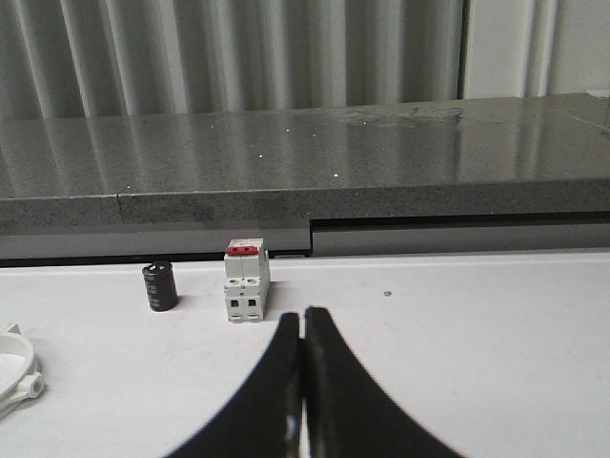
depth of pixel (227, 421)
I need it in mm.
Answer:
69 millimetres
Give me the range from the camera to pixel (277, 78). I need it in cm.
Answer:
105.9 centimetres
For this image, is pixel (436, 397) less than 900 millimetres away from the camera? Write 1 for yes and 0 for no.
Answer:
1
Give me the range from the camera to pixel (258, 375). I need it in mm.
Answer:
84 millimetres
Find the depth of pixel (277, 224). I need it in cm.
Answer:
58.1 centimetres
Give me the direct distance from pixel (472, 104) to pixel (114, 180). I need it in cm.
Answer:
73.9 centimetres
